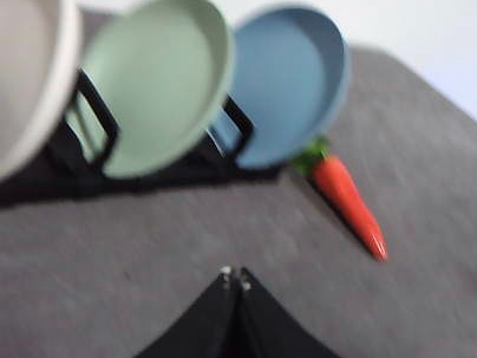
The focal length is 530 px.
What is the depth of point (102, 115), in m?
0.490
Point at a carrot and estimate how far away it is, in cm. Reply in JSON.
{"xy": [330, 174], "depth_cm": 64.5}
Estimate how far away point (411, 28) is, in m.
1.190
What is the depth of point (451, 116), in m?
1.018
